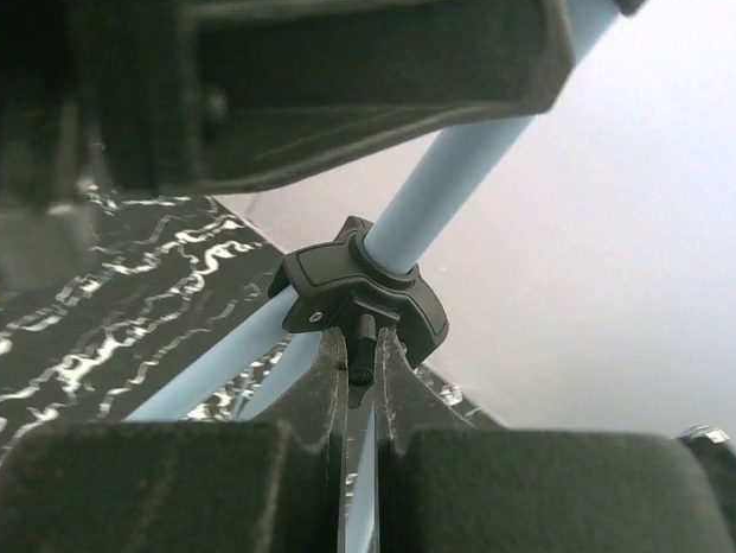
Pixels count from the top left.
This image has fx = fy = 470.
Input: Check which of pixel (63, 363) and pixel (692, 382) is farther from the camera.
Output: Pixel (692, 382).
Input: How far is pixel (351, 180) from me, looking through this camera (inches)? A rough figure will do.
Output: 23 inches.
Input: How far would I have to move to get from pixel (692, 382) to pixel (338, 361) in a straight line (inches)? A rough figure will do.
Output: 23 inches.
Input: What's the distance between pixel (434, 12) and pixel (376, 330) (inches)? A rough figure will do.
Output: 4 inches.
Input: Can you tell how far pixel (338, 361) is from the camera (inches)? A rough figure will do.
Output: 4 inches.
